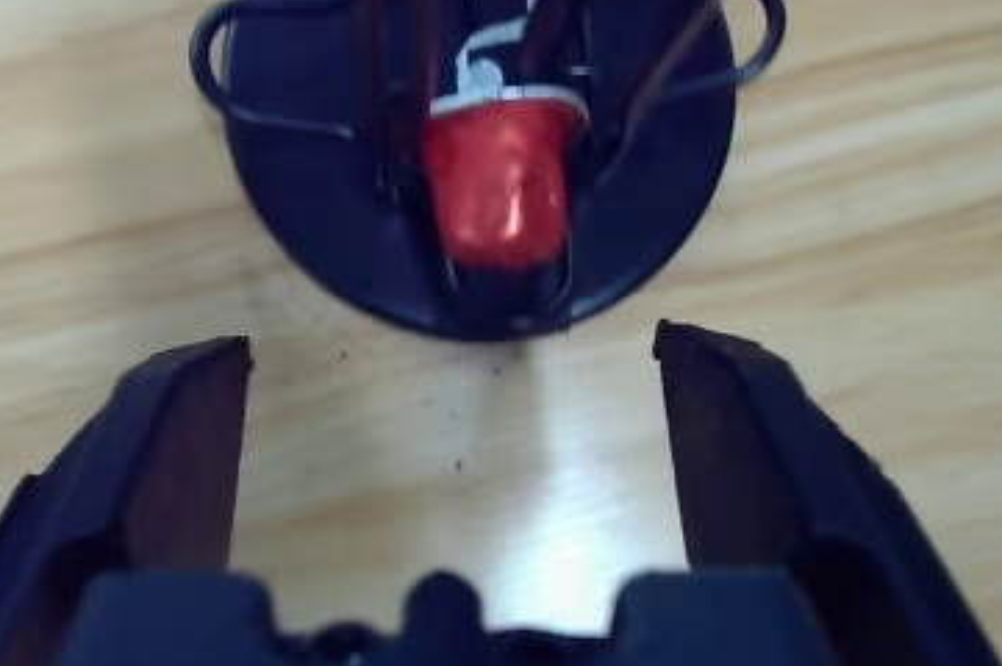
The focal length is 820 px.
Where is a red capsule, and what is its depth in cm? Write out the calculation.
Pixel: (503, 181)
Opposite edges: (423, 133), (574, 157)
Apparent span = √((574 − 423)² + (157 − 133)²) = 153 px
Actual span ≈ 2.8 cm
Distance = focal length × actual span ÷ apparent span = 820 × 2.8 ÷ 153 = 15.0 cm
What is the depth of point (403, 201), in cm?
17.4
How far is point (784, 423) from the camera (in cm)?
8.7
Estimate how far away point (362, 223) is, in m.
0.17
